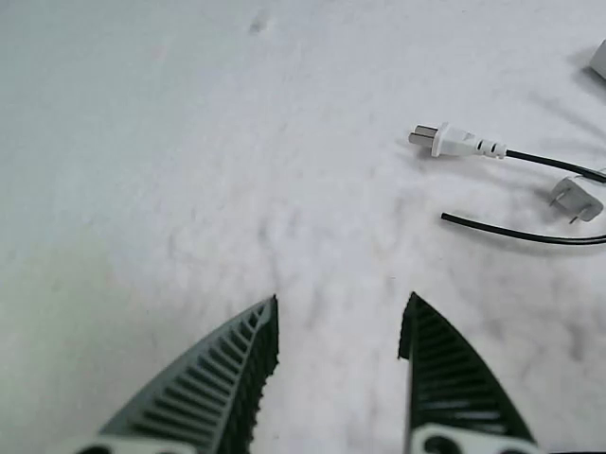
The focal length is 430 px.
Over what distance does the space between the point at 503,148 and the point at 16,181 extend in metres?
0.291

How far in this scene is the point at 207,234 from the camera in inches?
9.36

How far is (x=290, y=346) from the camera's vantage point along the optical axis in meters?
0.201

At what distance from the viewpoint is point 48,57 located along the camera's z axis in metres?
0.336

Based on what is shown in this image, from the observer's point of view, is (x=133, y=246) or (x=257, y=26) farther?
(x=257, y=26)

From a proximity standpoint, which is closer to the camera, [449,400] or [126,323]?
[449,400]

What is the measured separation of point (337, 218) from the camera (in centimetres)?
23.6

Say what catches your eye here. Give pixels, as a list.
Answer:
- black cord (549,164)

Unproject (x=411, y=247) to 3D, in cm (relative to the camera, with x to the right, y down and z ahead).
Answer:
(5.6, 1.0, 22.2)

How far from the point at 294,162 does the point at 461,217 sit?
101 millimetres

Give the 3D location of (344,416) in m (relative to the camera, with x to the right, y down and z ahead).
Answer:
(0.017, 0.081, 0.183)

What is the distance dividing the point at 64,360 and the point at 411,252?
17.9 cm

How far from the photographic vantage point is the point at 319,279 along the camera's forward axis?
217 millimetres

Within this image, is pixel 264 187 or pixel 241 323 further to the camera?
pixel 264 187

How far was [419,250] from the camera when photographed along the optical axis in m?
0.221

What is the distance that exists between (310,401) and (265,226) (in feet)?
0.310

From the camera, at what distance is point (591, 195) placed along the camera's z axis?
211mm

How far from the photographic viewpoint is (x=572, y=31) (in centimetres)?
29.8
